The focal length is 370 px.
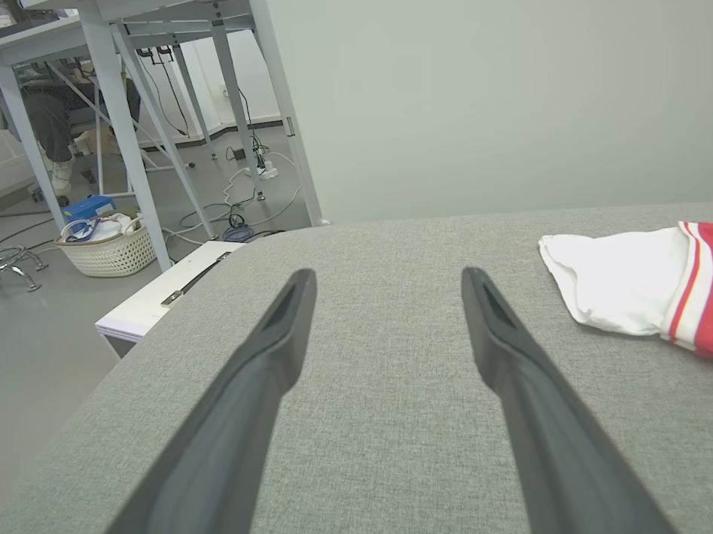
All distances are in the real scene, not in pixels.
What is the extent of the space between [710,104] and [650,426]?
58.1 cm

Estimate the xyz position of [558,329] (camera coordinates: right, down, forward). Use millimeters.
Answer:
(142, 44, 252)

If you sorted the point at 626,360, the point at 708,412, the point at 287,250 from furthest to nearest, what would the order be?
the point at 287,250 > the point at 626,360 > the point at 708,412

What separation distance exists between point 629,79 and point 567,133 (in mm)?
108

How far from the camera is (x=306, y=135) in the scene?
682 millimetres

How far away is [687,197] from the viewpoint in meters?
0.574

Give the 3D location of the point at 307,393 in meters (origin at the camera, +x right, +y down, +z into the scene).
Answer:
(-0.034, 0.088, 0.257)

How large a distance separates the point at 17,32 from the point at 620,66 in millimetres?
1559

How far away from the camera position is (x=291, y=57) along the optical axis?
0.606 metres

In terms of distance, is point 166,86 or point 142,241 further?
point 166,86

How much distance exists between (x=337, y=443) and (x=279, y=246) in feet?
0.964

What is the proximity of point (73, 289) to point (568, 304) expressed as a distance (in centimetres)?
157.0

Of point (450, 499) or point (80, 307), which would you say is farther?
point (80, 307)

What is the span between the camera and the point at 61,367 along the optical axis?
959 millimetres

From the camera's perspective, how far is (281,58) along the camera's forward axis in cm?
61.0

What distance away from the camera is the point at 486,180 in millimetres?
647

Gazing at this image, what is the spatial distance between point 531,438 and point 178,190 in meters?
2.308

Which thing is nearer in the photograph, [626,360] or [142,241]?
[626,360]

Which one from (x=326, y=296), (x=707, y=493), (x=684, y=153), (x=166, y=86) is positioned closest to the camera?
(x=707, y=493)

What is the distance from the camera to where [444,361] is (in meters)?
0.251

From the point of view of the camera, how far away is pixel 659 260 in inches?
11.20

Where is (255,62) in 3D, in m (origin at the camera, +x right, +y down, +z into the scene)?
(-0.750, -1.530, 2.692)

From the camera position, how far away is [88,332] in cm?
107.2
